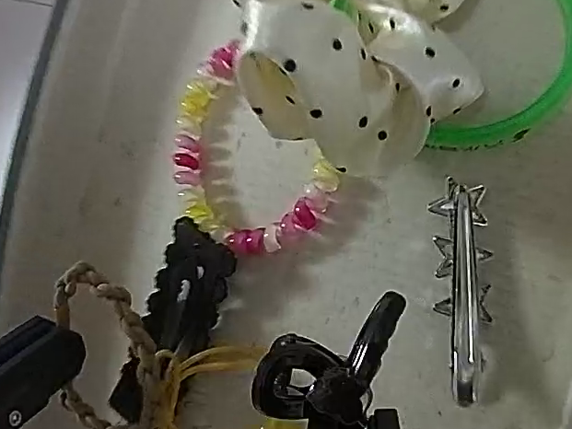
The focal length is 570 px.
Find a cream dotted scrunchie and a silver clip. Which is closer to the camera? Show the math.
Cream dotted scrunchie: at (364, 88), depth ≈ 12.0 cm
Silver clip: at (461, 254), depth ≈ 15.8 cm
Compare the depths: 12.0 < 15.8
Closer to the camera: cream dotted scrunchie
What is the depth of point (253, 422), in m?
0.187
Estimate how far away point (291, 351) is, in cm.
13.0
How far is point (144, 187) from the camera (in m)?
0.203
